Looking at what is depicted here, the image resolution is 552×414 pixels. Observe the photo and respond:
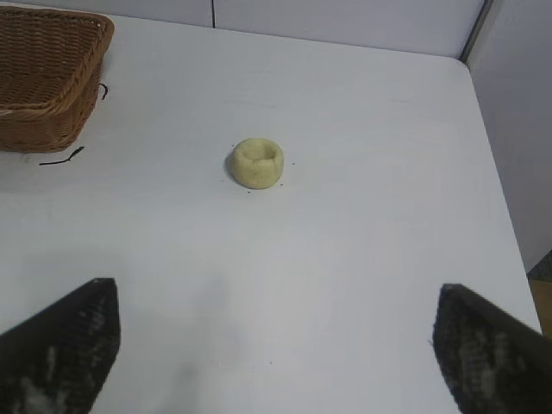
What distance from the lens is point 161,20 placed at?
699 mm

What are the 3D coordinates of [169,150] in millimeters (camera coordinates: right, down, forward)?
(-128, -55, 518)

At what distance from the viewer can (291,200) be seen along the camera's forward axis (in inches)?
18.84

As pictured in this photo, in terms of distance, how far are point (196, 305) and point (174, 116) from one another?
0.882 ft

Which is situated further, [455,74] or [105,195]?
[455,74]

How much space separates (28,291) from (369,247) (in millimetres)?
314

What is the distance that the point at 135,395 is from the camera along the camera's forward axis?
13.12 inches

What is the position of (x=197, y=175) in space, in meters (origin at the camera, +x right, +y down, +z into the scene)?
(-0.090, -0.025, 0.495)

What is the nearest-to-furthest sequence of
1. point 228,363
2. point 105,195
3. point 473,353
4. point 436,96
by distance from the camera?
1. point 473,353
2. point 228,363
3. point 105,195
4. point 436,96

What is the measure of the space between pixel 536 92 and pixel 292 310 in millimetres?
527

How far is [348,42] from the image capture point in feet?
2.248

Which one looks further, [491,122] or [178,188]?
[491,122]

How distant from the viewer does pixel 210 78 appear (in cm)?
61.9

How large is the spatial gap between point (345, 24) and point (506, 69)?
243mm

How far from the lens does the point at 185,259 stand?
421 mm

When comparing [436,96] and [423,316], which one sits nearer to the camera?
[423,316]

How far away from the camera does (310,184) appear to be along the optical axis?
0.497 metres

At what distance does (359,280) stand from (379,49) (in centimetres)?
42.6

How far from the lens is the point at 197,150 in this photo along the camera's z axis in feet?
1.709

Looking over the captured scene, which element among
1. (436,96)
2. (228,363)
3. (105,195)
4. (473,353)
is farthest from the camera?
(436,96)

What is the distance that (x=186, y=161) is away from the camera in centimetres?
50.8

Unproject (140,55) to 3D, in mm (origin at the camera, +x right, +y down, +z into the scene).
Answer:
(-201, -206, 645)

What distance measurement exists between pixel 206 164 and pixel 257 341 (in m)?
0.220
